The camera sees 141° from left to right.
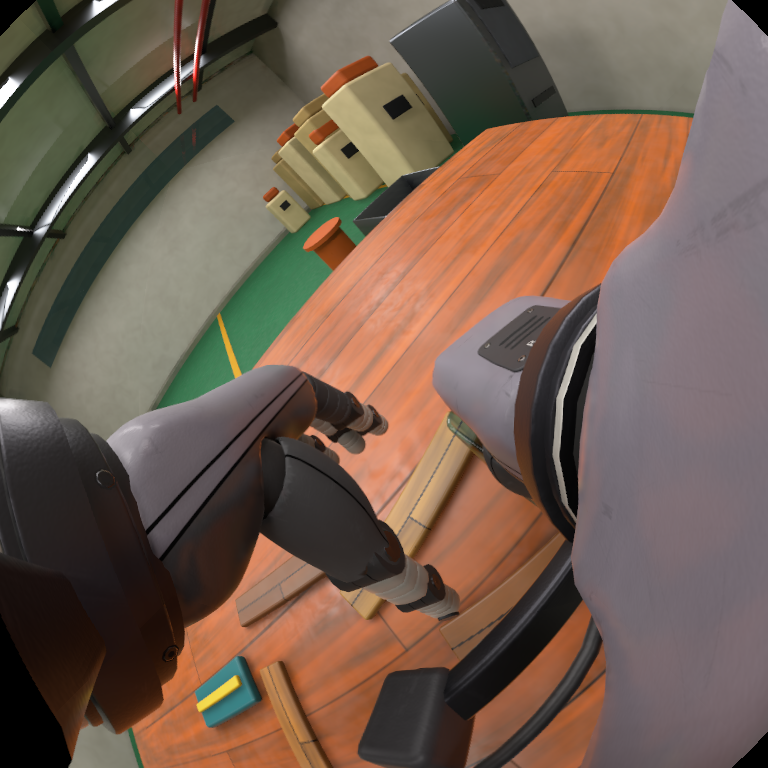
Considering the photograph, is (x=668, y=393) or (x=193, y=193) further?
(x=193, y=193)

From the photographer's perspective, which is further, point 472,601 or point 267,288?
point 267,288

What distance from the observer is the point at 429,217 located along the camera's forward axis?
64.4 centimetres

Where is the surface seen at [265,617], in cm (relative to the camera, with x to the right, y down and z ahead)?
(-16.5, 32.6, 32.9)

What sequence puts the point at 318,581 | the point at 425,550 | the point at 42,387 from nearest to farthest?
1. the point at 425,550
2. the point at 318,581
3. the point at 42,387

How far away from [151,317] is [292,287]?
4.24 metres

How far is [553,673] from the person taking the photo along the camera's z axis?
143 mm

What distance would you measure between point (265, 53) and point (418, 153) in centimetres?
544.4

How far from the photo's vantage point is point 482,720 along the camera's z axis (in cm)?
14.2

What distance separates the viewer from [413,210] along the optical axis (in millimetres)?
720

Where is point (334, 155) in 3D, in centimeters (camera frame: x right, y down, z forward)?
(-70.1, -323.5, 356.2)

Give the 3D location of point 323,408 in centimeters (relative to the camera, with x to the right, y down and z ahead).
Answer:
(-2.8, 1.1, 14.1)

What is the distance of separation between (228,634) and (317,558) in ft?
1.65

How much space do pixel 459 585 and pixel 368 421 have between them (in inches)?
7.35

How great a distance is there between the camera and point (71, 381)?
4.58m

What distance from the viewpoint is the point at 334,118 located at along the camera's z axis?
2.88 metres

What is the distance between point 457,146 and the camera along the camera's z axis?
3.44 m

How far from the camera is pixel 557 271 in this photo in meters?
0.35

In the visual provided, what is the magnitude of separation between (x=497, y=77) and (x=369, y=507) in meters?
2.94

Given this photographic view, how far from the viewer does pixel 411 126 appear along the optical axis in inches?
112.27

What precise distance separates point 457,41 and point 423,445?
2.95 metres

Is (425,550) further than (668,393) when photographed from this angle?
Yes

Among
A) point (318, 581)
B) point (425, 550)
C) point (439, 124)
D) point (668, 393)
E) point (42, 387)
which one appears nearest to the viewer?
point (668, 393)
